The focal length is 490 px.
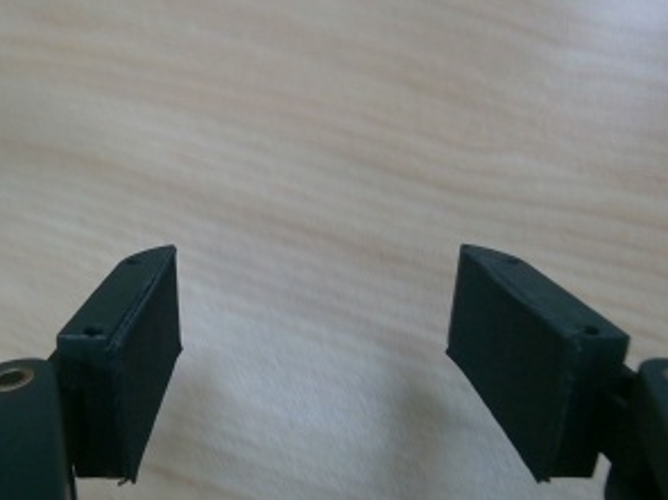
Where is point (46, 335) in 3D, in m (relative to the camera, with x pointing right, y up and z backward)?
(-0.077, -0.023, -0.123)

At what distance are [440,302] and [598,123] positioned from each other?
0.093 meters

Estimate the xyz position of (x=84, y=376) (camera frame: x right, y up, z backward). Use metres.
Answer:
(-0.034, -0.017, -0.064)

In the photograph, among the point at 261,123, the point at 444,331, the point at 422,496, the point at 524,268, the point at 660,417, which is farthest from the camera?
the point at 261,123

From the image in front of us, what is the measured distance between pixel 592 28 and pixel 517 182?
0.089 m

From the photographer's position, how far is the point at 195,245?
141 millimetres

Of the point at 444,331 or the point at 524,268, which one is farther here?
the point at 444,331

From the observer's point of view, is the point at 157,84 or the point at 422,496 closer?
the point at 422,496

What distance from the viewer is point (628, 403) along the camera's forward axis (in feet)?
0.232

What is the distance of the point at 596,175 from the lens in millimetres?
168

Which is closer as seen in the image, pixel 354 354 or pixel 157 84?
pixel 354 354

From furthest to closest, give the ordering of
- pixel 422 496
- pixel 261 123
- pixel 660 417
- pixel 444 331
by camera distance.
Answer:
pixel 261 123 > pixel 444 331 > pixel 422 496 > pixel 660 417

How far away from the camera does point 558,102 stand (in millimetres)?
182

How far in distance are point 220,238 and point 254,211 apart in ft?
0.045

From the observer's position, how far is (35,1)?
18.6 centimetres

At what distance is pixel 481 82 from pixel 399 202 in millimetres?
63

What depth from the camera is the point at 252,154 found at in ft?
0.521

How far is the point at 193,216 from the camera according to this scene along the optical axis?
0.476 feet

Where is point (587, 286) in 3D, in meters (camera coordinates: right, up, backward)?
(0.071, -0.010, -0.147)

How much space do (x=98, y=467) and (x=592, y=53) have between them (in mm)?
213

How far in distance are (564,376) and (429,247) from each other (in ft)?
0.253

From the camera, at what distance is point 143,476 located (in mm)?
110

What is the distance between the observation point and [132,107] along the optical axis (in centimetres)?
16.4
